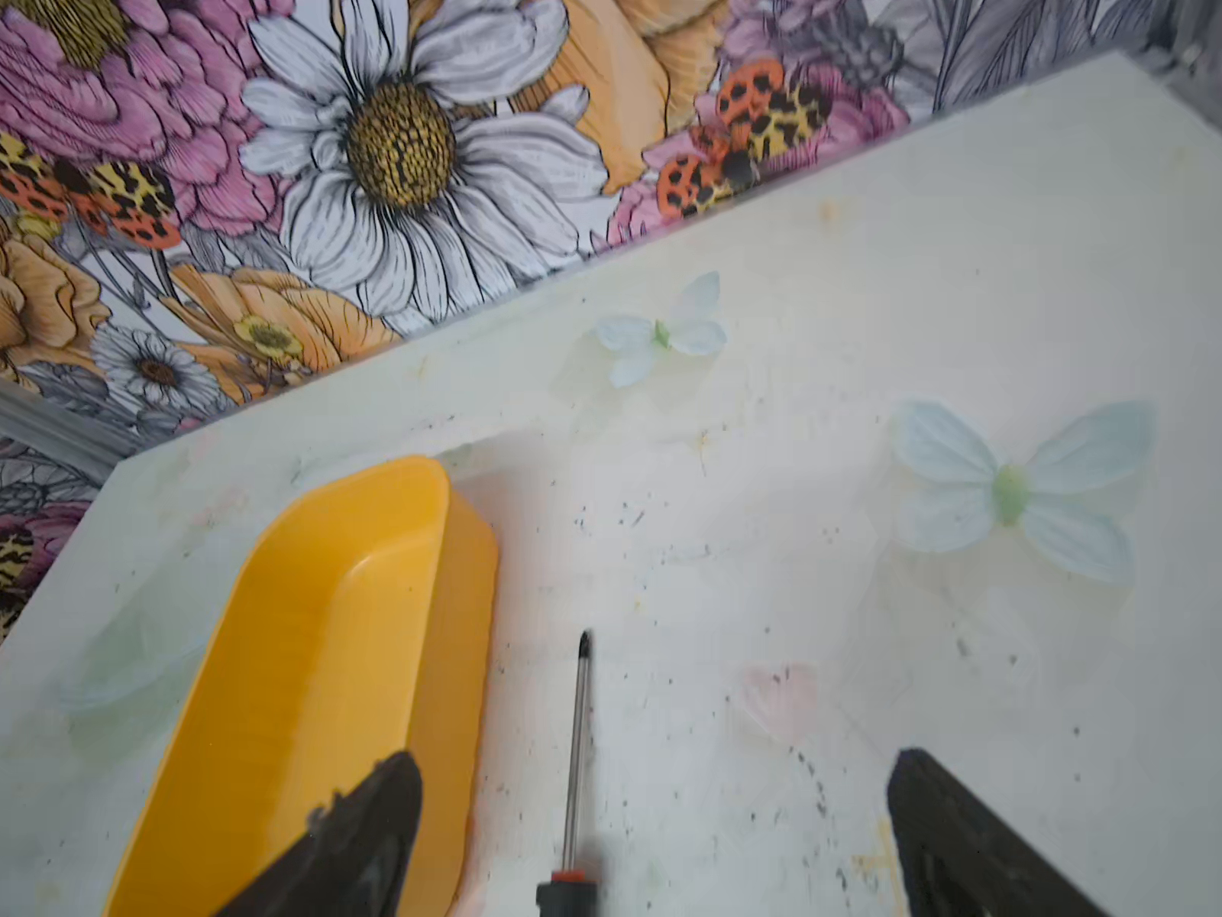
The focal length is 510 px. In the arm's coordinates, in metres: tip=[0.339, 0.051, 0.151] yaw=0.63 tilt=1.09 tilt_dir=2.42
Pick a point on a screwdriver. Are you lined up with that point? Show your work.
Screwdriver: at (571, 889)
Where the gripper would land, going straight down: (795, 805)
Offset right in the picture ≈ -0.090 m
Offset up in the picture ≈ -0.026 m
Picture right, in the arm's axes = (cos(yaw), sin(yaw)) = (cos(0.63), sin(0.63)) = (0.808, 0.589)
Picture up, in the arm's axes = (-sin(yaw), cos(yaw)) = (-0.589, 0.808)
Move = offset right × picture right + offset up × picture up = -0.090 × (0.808, 0.589) + (-0.026) × (-0.589, 0.808) = (-0.057, -0.074) m
Target = tip + move = (0.339, 0.051) + (-0.057, -0.074) = (0.282, -0.023) m
Length of the move = √((-0.057)² + (-0.074)²) = 0.093 m
Lined up (within 0.02 m)? 0.093 ≥ 0.02, so no
